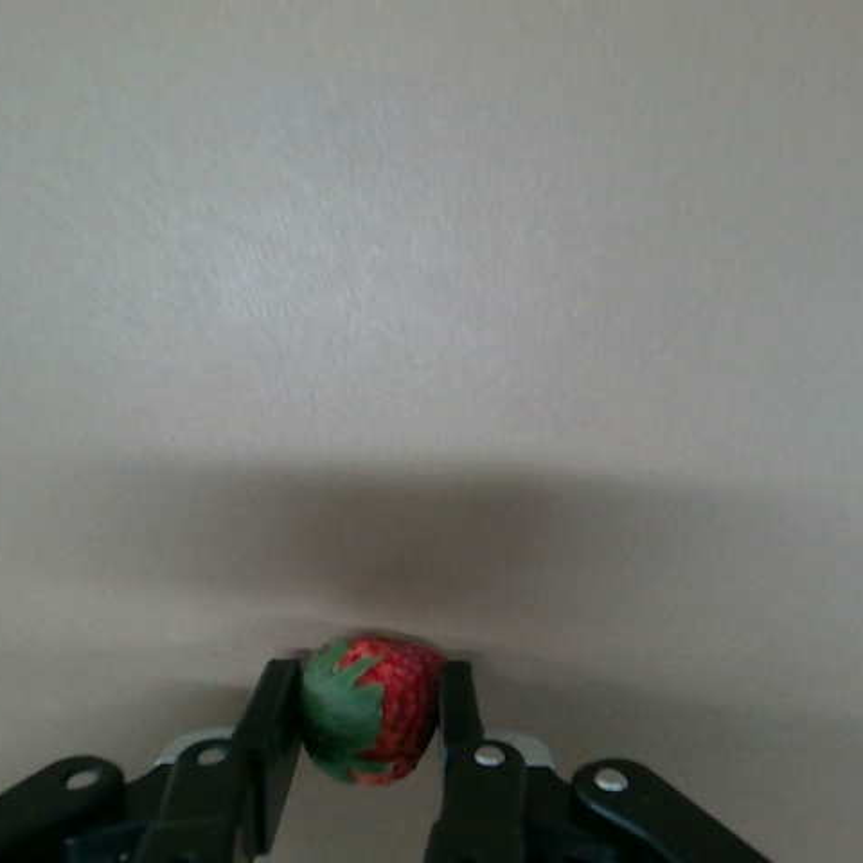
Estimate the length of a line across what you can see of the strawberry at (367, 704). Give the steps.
True size ≈ 2.8 cm
Edge pixels: (361, 782), (374, 635)
Size in pixels = √((374 − 361)² + (782 − 635)²) = 148 px
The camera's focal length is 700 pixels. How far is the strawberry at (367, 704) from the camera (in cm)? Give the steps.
Distance = focal length × true size ÷ size in pixels = 700 × 2.8 ÷ 148 = 13.2 cm
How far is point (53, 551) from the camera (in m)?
0.158
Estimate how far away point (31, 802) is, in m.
0.103
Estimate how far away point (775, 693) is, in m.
0.163
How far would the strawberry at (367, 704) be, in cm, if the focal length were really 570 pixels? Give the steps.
Distance = focal length × true size ÷ size in pixels = 570 × 2.8 ÷ 148 = 10.8 cm
